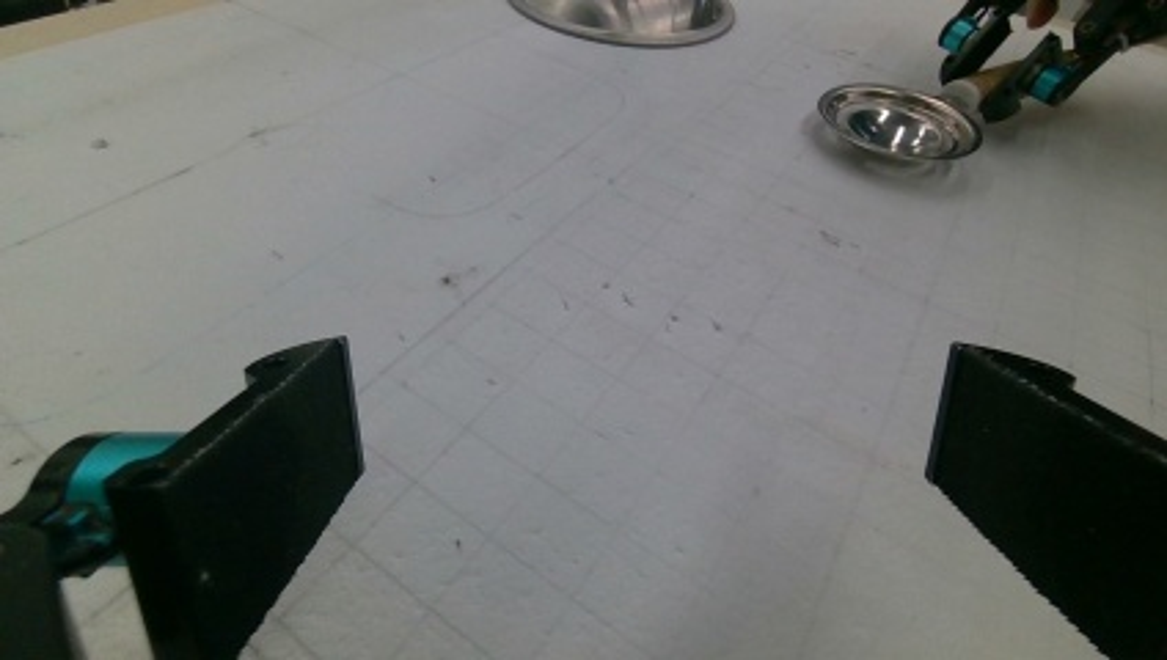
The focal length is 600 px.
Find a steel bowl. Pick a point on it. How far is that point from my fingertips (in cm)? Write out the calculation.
Where the fingertips would meet: pixel (634, 369), depth ≈ 11.4 cm
Steel bowl: pixel (898, 122), depth ≈ 29.4 cm
Forward = object depth − fingertip depth = 29.4 − 11.4 = 18.0 cm
Right of the fingertips ≈ 14.6 cm
Down from the fingertips ≈ -11.0 cm
Distance = √(forward² + right² + down²) = √(18.0² + 14.6² + (-11.0)²) = 25.7 cm
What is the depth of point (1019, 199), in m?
0.270
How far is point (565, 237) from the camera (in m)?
0.217
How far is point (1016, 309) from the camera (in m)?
0.217
